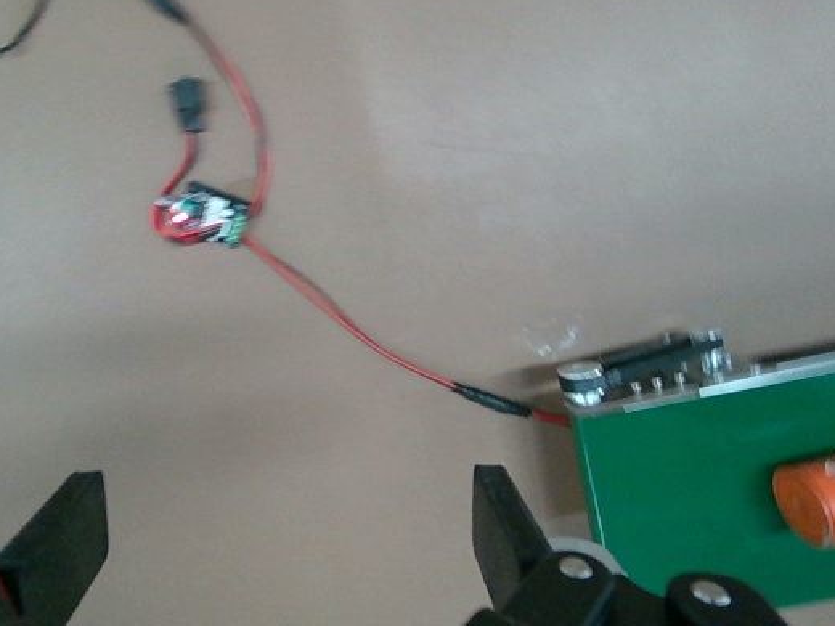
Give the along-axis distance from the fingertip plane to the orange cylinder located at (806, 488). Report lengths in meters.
0.203 m
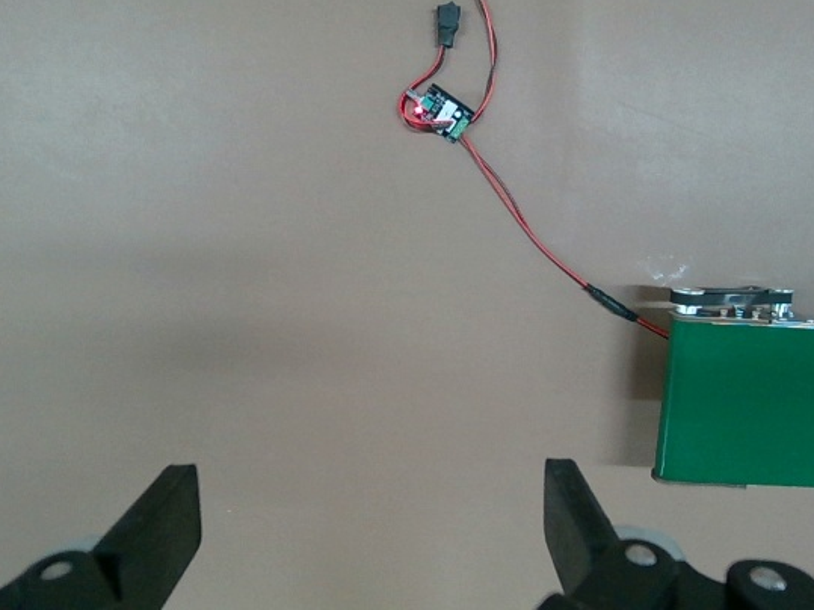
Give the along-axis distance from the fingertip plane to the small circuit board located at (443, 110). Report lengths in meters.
0.395 m
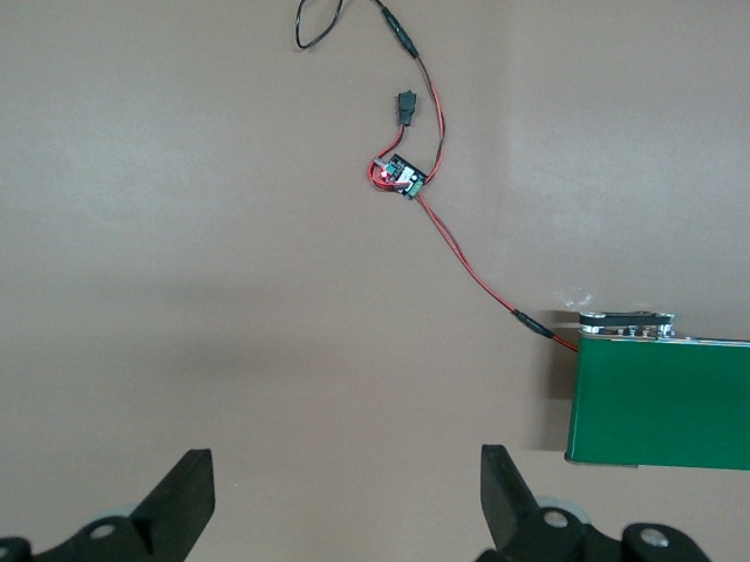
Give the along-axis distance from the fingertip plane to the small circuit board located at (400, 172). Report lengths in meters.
0.395 m
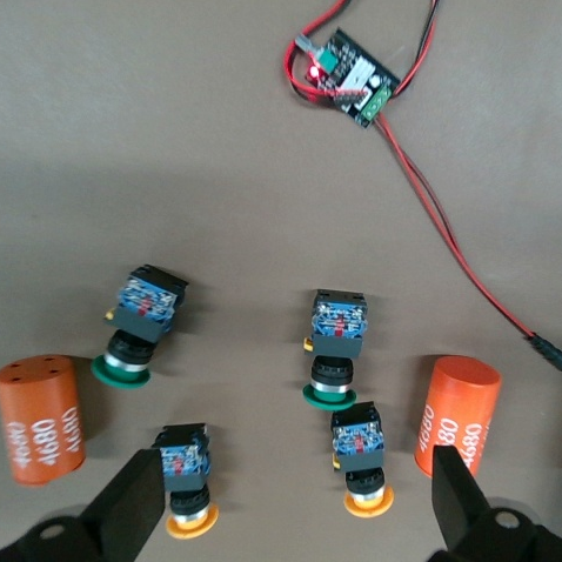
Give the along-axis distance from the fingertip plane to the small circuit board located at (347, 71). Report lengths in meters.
0.122 m
